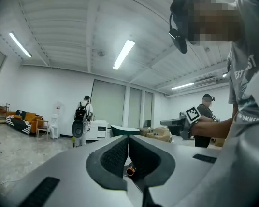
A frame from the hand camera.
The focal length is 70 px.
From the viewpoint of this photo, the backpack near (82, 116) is 1.80 meters away.
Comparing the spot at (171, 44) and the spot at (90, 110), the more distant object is the spot at (90, 110).
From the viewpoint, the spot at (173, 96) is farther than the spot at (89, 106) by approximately 2.36 meters.
